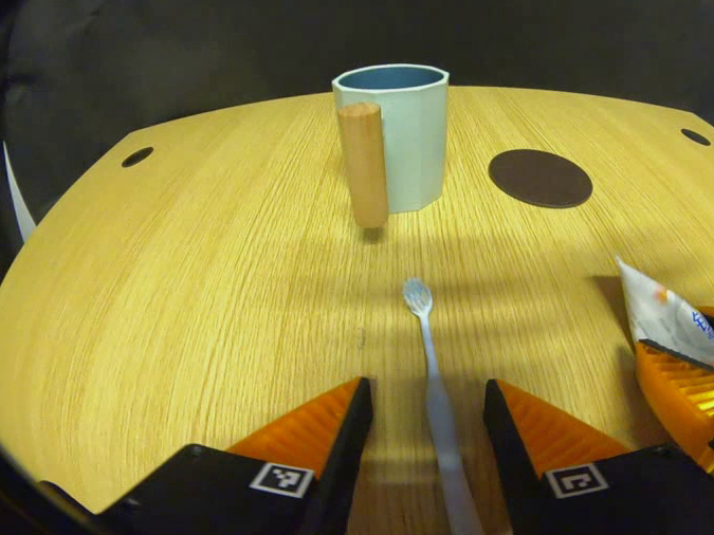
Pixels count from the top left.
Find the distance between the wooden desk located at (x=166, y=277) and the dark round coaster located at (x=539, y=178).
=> approx. 0.302 meters
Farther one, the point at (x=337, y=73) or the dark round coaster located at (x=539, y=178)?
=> the point at (x=337, y=73)
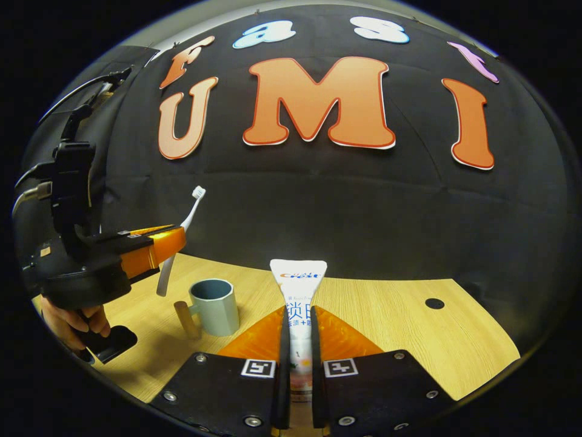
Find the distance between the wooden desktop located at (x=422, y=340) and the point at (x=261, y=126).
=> approx. 0.600 meters
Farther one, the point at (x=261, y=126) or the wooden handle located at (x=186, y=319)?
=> the point at (x=261, y=126)
